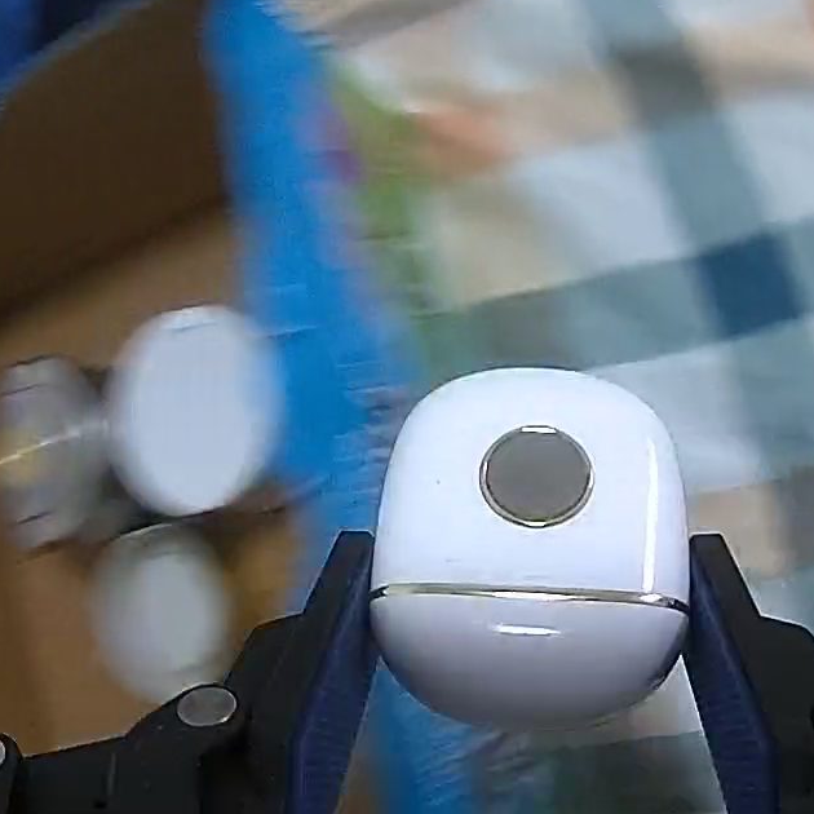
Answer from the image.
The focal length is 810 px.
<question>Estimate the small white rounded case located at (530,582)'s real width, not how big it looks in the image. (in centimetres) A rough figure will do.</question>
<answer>Somewhere near 4 centimetres.</answer>
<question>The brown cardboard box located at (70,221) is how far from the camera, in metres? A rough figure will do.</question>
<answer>Its depth is about 0.25 metres.</answer>
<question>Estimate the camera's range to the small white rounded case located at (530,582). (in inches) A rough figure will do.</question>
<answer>Its depth is about 4 inches.</answer>
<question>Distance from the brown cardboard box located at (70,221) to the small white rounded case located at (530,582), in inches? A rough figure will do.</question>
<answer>9 inches</answer>
